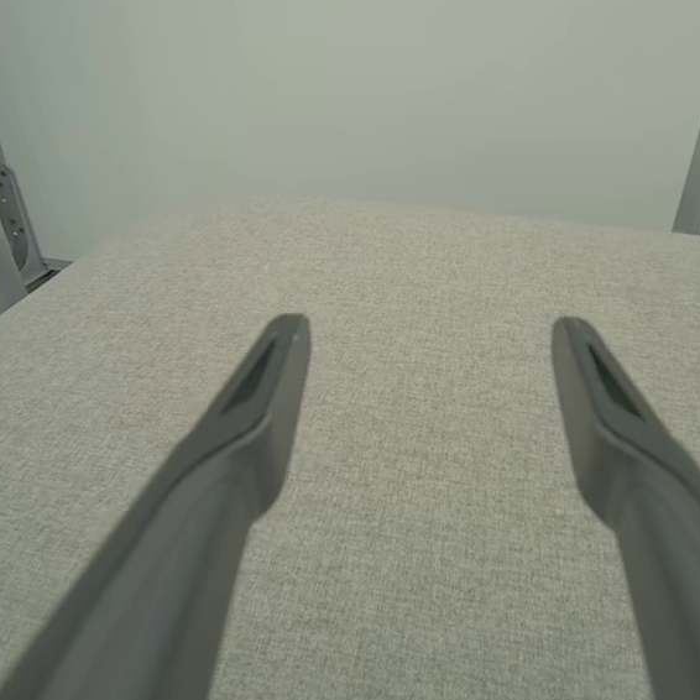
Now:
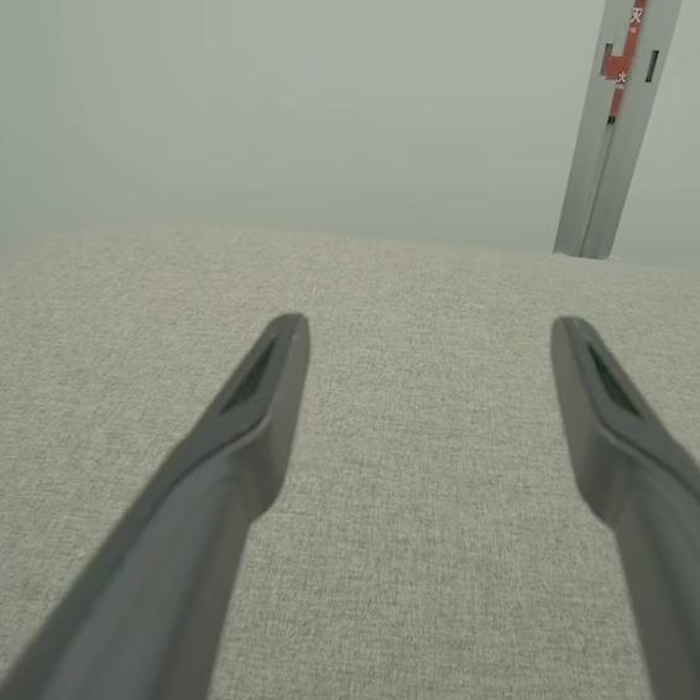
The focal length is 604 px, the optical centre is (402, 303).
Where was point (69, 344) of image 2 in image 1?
[221, 310]
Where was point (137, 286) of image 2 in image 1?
[277, 256]
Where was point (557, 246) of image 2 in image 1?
[677, 222]
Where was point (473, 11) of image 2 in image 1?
out of view
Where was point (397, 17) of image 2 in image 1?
out of view
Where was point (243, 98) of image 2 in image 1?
[359, 74]
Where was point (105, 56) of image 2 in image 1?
[230, 35]
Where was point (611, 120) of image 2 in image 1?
out of view
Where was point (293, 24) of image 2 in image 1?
out of view
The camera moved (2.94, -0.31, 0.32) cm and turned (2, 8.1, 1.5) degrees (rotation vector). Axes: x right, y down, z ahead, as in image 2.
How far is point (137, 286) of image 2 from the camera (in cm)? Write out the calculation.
In image 1: (277, 256)
Lens distortion: small
Without the rotation = (277, 256) rotated by (-2, -8.1, -1.5) degrees = (184, 280)
Parallax in x = 184 - 137 = 47 px
Pixels from centre = 184 - 402 = -218 px
Depth = (focal length × move right - pixels from centre × move ahead) / parallax = (604 × 2.94 - (-218) × 0.32) / 47 = (1775.76 - (-69.76)) / 47 = 1845.52 / 47 = 39.3 cm
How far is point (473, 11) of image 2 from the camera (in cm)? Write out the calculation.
In image 1: out of view, so can't triangulate
Depth by eye ≈ 65.8 cm
